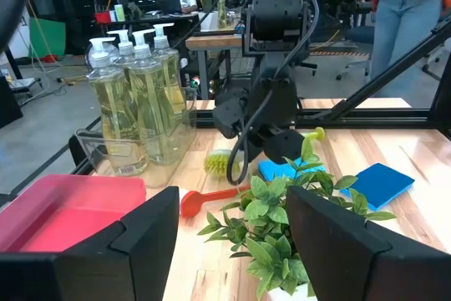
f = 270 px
The plant @ (259, 231) lies at roughly 22.6 centimeters from the camera.
You point straight at the plant @ (259, 231) after moving 3.1 centimeters to the right and 8.3 centimeters down.
